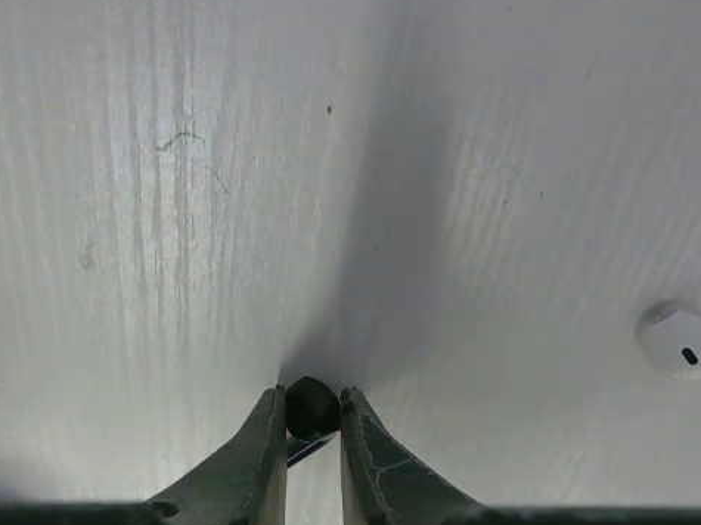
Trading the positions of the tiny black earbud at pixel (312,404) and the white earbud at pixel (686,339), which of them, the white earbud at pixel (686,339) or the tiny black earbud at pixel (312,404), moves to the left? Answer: The white earbud.
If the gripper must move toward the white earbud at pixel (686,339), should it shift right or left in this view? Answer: Right.
